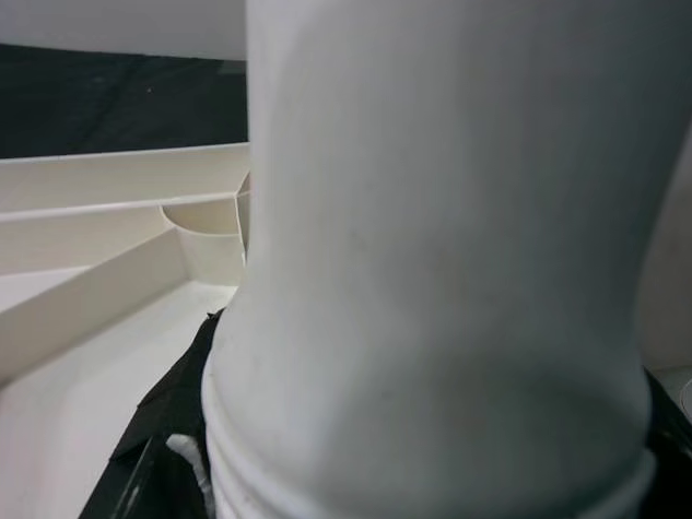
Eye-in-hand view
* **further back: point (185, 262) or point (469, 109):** point (185, 262)
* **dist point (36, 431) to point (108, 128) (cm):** 32.5
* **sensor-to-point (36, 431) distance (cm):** 21.2
